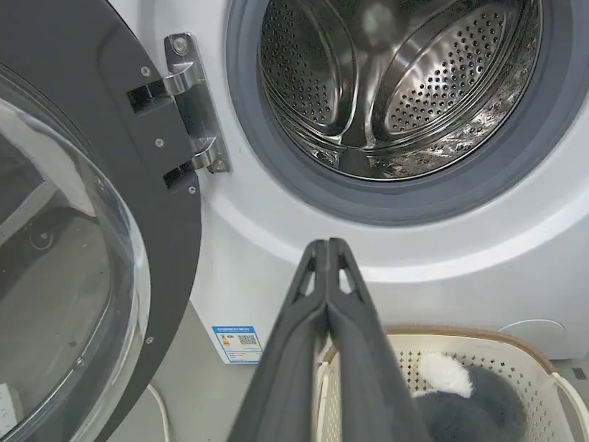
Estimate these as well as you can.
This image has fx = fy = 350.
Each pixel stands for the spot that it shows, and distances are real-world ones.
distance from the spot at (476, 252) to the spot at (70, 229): 0.428 m
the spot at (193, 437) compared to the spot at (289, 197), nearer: the spot at (289, 197)
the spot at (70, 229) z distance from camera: 0.283 m
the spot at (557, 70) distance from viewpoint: 0.306 m
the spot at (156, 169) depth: 0.317 m
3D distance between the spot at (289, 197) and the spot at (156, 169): 0.154 m
